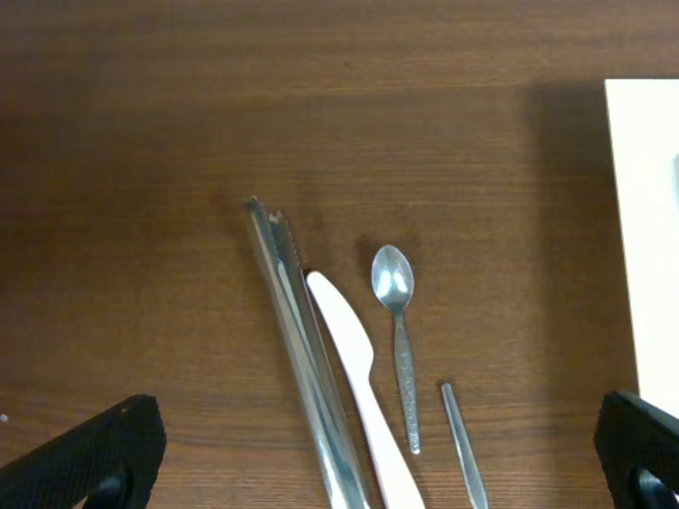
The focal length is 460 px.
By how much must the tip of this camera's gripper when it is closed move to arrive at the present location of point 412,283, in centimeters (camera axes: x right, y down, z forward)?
(4.1, -1.4, 21.2)

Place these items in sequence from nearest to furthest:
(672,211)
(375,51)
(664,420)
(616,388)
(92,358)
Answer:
1. (664,420)
2. (616,388)
3. (672,211)
4. (92,358)
5. (375,51)

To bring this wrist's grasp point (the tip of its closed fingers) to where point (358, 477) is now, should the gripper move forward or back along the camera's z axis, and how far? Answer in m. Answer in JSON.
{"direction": "forward", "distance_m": 0.188}

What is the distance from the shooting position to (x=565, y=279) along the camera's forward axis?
0.299 meters

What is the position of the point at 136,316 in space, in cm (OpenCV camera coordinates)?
(-14.6, 4.5, 34.6)

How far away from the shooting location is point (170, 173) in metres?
0.380

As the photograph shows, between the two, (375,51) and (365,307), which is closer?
(365,307)

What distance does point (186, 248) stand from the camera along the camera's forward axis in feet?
1.170

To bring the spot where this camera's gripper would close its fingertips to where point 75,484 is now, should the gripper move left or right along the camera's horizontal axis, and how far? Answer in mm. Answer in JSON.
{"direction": "left", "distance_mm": 48}

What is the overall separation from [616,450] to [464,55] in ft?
1.153

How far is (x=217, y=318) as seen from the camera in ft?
1.097

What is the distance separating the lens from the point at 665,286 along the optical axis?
0.284m

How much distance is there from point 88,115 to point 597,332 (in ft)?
1.439

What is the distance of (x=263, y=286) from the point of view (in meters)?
0.336

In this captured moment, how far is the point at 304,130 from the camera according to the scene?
1.218ft

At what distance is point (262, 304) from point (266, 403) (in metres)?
0.067

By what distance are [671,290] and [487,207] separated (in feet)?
0.437

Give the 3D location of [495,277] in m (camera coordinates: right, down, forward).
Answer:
(0.108, 0.016, 0.308)

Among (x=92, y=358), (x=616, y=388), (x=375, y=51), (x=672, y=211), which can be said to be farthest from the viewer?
(x=375, y=51)

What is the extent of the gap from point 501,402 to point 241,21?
1.252ft

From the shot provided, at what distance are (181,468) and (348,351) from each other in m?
0.131

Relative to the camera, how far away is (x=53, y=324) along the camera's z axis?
35.6cm

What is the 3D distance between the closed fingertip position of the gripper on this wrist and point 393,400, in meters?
0.211

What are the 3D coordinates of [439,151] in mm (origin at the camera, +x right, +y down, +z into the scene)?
(76, -78, 345)

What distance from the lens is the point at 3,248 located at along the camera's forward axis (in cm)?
38.4

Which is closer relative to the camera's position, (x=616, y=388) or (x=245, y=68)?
(x=616, y=388)
